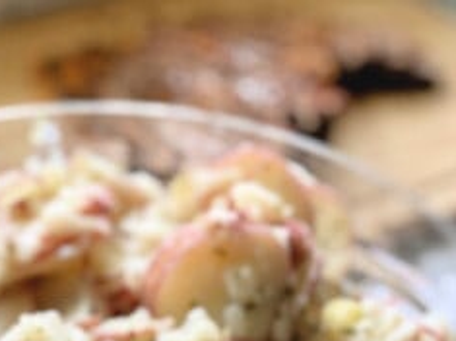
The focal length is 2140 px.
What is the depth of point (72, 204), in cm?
79.8
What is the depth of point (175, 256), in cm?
78.0
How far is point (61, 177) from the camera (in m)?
0.819
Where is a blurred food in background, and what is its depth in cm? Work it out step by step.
Position in the image: (251, 70)
Edges: (41, 70), (433, 70)
Apparent span = 433 − 41 = 392 px
Real span ≈ 20.0 cm
Depth = focal length × real span / apparent span = 2140 × 20.0 / 392 = 109.2 cm
